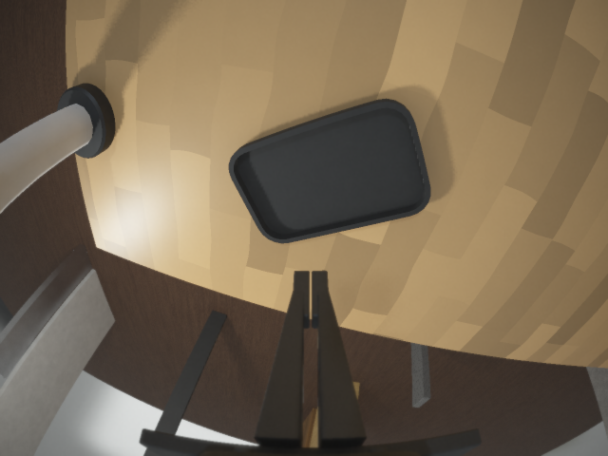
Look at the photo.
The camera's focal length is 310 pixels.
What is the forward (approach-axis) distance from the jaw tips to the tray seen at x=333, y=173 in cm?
15.5

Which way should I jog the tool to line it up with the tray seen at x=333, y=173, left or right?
right

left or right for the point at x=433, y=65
right

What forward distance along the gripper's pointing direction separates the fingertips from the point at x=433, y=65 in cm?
14.9

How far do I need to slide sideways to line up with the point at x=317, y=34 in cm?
right: 0.5

